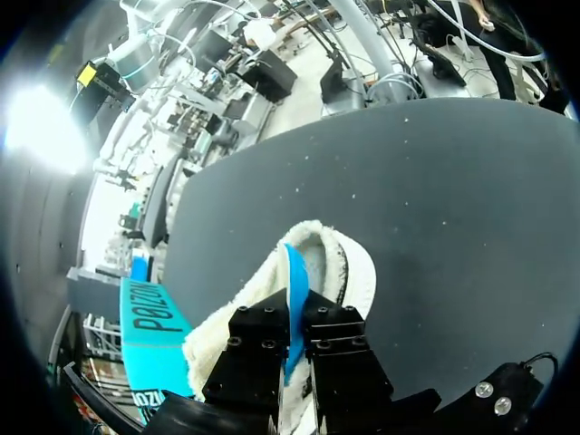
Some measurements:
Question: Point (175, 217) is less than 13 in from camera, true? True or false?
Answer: false

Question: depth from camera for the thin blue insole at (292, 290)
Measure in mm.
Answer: 98 mm

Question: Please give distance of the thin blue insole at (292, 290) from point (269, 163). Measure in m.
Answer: 0.221 m

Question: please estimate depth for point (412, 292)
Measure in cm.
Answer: 11.6 cm

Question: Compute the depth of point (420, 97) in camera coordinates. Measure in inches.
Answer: 24.7 in

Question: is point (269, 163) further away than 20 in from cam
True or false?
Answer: false

